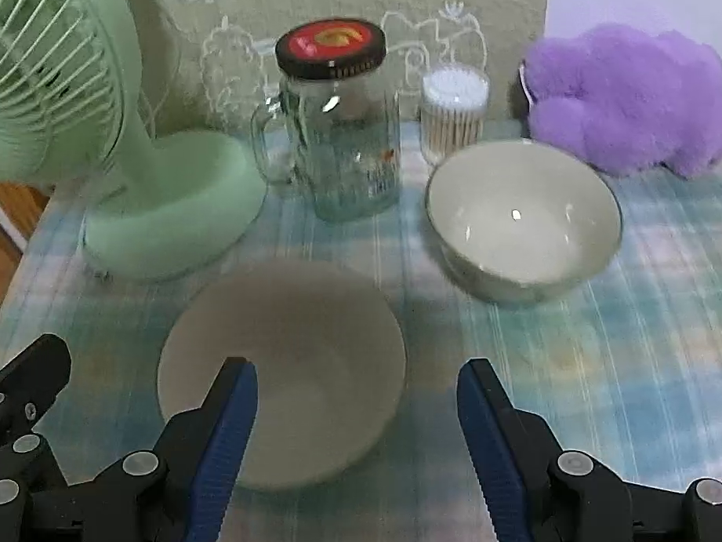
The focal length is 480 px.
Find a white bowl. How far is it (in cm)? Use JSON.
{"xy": [524, 221], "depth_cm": 33.0}
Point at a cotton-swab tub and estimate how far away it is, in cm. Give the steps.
Position in the image: (454, 111)
Edges: (419, 114), (484, 114)
Size in pixels = 484 − 419 = 65 px
Real size ≈ 5.3 cm
Distance = focal length × real size / size in pixels = 480 × 5.3 / 65 = 39.1 cm
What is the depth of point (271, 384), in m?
0.272
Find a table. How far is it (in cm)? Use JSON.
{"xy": [673, 378], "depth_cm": 26.9}
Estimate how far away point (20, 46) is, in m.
0.165
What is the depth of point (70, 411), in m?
0.289
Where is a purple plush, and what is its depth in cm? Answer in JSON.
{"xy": [634, 96], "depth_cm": 34.6}
